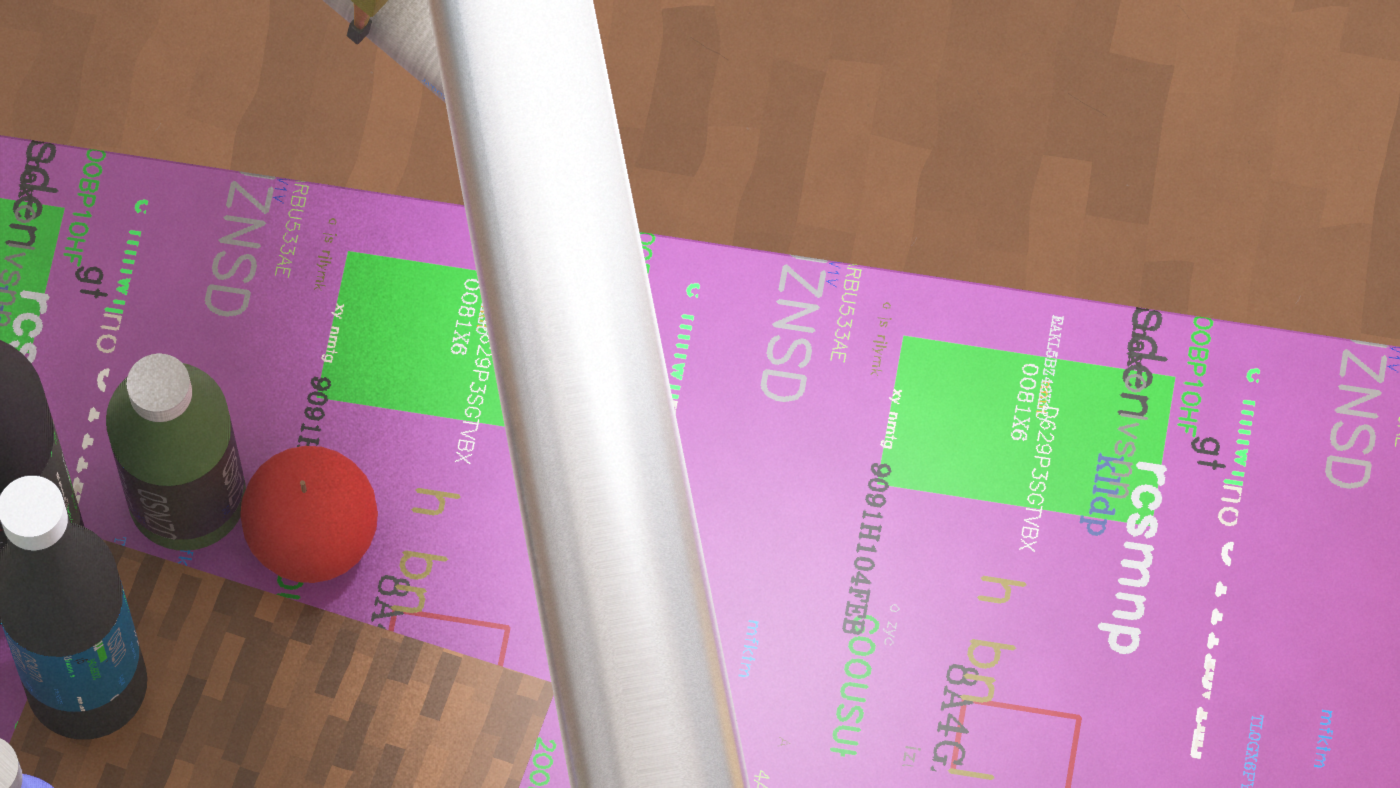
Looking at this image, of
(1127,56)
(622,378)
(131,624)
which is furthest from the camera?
(1127,56)

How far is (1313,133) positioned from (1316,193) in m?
0.04

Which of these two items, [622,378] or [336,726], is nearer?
[622,378]

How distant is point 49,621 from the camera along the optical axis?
9.729 ft

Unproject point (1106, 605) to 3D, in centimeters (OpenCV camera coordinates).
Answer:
(20.0, 10.4, 311.8)

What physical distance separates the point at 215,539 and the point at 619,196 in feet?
1.60

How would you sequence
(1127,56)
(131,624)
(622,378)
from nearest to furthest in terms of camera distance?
(622,378)
(131,624)
(1127,56)

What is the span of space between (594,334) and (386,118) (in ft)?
4.56

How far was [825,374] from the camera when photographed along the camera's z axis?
3170mm

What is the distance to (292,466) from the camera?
10.144 feet

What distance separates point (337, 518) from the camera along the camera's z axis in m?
3.08

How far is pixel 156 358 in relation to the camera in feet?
9.92

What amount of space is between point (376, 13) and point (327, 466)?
0.730ft

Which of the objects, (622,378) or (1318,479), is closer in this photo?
(622,378)

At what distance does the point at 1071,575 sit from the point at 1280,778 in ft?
0.48

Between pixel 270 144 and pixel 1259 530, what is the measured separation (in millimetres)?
1079

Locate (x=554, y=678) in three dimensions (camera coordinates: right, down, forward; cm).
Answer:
(-6.0, 11.7, 260.9)

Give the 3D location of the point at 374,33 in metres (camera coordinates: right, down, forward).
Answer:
(-0.159, -0.177, 3.108)

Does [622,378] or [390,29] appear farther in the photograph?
[390,29]

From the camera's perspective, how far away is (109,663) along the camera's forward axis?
3.03 meters

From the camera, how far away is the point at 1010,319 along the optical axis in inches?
125.17

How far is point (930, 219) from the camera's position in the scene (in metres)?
4.00

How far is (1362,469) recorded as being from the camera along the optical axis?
10.313ft
